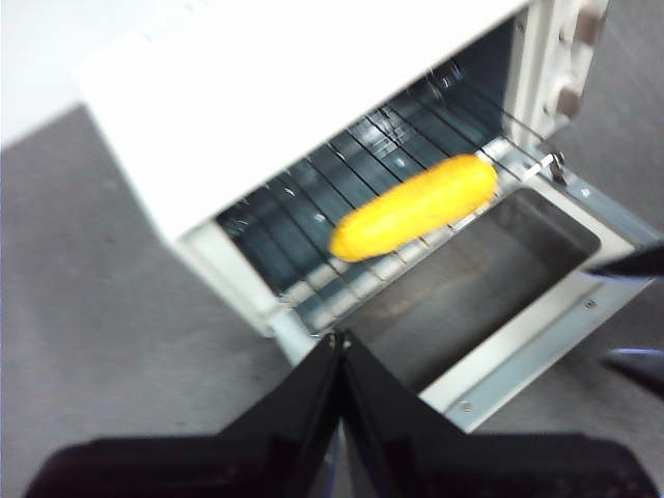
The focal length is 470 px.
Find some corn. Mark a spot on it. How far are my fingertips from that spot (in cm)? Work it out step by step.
Where the fingertips would meet: at (343, 362), depth: about 12.3 cm
Corn: at (446, 192), depth: about 36.9 cm
Forward = object depth - fingertip depth = 36.9 - 12.3 = 24.6 cm
Right of the fingertips: about 8.3 cm
Down from the fingertips: about -7.4 cm
Distance = sqrt(forward^2 + right^2 + down^2) = sqrt(24.6^2 + 8.3^2 + (-7.4)^2) = 27.0 cm
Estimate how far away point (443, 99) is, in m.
0.481
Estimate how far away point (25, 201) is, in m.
0.609
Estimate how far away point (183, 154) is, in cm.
29.2
